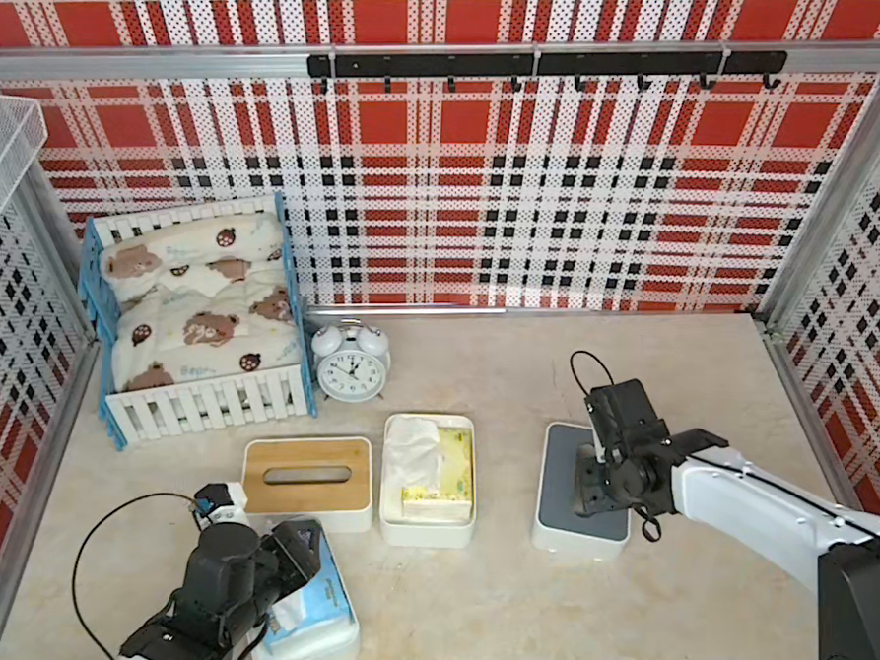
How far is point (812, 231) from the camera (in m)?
1.121
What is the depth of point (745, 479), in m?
0.600
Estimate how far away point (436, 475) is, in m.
0.961
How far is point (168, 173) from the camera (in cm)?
108.6
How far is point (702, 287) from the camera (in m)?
1.234
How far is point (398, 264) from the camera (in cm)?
123.4
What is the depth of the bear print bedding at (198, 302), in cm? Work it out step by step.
Actual size: about 24.0 cm
Opposite edges: (185, 225), (211, 378)
Size in pixels = sqrt((211 - 185)^2 + (378 - 225)^2) = 155 px
Focal length: about 720 px
Distance = focal length * actual size / size in pixels = 720 * 24.0 / 155 = 111.5 cm
